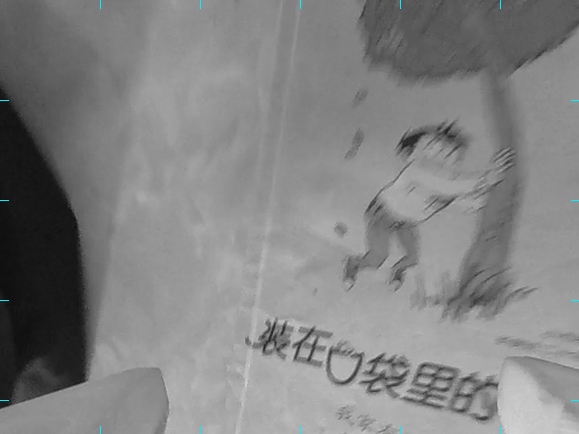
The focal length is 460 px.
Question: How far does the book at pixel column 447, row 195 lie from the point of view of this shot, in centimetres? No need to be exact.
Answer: 14 centimetres

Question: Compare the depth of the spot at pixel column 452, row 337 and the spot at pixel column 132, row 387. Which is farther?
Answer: The spot at pixel column 452, row 337

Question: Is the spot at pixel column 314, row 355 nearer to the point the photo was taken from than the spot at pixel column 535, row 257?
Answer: Nope

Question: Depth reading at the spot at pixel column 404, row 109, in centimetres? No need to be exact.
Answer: 14 centimetres

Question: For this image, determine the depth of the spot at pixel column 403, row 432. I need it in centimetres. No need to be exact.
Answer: 15 centimetres

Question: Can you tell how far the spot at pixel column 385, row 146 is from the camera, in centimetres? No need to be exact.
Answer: 14 centimetres

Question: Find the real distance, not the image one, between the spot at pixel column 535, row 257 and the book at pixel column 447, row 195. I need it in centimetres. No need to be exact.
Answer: 3 centimetres

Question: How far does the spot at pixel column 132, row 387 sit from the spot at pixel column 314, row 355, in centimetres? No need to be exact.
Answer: 9 centimetres

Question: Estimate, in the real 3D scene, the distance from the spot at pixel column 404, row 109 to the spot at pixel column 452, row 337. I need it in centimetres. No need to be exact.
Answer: 7 centimetres

